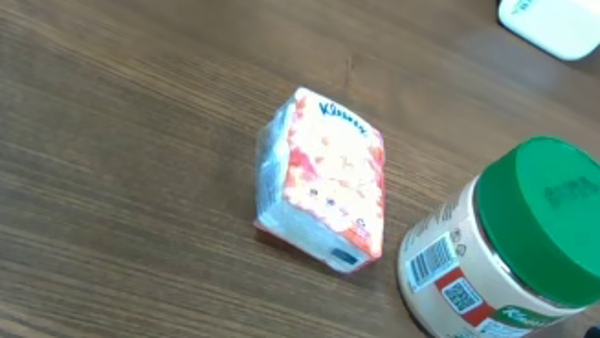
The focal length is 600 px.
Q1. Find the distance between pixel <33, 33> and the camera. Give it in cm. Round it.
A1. Estimated at 27 cm.

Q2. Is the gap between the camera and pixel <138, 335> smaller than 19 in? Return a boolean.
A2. true

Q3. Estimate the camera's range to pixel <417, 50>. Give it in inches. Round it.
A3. 16 in or so.

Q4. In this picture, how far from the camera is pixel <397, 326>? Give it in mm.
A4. Looks like 272 mm.

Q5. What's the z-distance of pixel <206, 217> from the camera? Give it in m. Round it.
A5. 0.26 m, roughly.

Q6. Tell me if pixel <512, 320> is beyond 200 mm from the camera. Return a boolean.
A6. true

